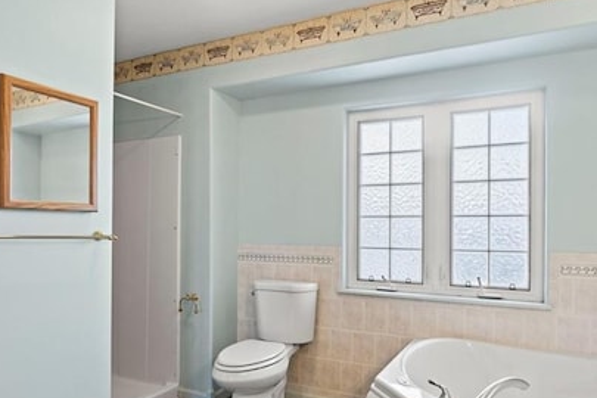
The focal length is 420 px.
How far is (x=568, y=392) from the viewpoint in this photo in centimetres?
189

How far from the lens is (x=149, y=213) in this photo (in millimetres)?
3047

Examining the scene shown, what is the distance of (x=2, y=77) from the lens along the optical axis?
160 centimetres

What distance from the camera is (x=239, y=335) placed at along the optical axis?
2.97 m

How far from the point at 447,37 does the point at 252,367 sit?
6.50 ft

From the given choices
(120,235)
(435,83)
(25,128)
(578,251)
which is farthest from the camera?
(120,235)

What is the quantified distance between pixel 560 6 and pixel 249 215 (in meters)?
2.13

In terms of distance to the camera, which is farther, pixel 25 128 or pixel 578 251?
pixel 578 251

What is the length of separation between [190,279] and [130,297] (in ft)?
1.89

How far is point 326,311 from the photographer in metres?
2.69

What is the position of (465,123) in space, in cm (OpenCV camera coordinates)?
(99, -44, 250)

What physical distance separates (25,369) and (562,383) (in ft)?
7.68

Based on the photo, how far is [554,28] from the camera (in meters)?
1.97

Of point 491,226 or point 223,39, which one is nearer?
point 491,226

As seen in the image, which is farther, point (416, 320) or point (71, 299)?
point (416, 320)

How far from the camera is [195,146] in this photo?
2.92 m

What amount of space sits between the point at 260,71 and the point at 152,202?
118 centimetres

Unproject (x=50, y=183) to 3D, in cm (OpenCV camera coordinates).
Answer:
(-98, -5, 175)

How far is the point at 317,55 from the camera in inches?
101

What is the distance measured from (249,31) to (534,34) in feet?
5.34

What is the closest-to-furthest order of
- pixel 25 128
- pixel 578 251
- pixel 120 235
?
pixel 25 128 → pixel 578 251 → pixel 120 235

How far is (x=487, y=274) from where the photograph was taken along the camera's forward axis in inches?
93.0

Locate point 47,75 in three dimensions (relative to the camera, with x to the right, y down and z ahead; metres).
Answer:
(-0.98, -0.47, 1.77)
